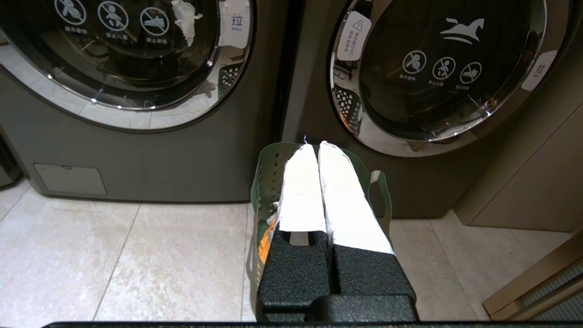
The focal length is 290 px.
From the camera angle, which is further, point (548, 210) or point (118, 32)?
point (548, 210)

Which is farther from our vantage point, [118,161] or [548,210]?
[548,210]

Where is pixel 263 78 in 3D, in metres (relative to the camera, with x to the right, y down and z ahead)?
(-0.070, -0.208, 0.719)

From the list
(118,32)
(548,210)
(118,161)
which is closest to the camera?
(118,32)

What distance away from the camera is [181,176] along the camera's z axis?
870 millimetres

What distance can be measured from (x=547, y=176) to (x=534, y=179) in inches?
1.53

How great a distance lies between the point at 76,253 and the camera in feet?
2.55

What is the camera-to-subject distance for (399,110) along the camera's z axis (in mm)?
770

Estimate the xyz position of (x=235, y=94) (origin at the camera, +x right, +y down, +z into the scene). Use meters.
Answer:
(-0.140, -0.171, 0.730)

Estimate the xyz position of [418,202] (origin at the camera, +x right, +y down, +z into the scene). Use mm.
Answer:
(435, 134, 1016)

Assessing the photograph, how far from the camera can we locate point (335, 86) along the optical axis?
0.70 metres

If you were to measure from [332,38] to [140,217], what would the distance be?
74.2 centimetres

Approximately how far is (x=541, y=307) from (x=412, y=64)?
62.3 centimetres

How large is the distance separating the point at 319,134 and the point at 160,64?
42.1cm

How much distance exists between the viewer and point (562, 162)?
2.979ft

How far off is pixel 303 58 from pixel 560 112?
2.366 feet

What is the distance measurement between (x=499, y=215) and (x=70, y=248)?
1.39m

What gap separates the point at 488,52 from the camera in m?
0.68

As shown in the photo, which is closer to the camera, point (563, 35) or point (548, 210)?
point (563, 35)

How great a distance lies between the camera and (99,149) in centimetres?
77.2

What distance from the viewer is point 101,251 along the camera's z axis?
794mm

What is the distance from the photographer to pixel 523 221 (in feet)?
3.65

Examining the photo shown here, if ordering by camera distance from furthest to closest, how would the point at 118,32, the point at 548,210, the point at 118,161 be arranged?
the point at 548,210, the point at 118,161, the point at 118,32
